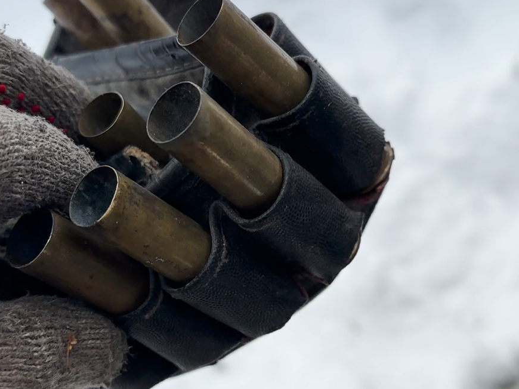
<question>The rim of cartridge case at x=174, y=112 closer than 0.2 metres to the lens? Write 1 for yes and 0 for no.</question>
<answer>0</answer>
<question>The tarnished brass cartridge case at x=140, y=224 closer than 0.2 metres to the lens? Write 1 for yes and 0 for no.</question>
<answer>0</answer>
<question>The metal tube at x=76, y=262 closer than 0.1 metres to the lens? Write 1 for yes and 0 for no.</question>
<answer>0</answer>
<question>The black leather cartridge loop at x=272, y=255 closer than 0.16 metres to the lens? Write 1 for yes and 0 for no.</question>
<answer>0</answer>
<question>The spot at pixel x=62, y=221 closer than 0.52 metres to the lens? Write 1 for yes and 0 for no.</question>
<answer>1</answer>
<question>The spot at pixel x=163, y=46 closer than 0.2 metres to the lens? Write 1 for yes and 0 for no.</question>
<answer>0</answer>
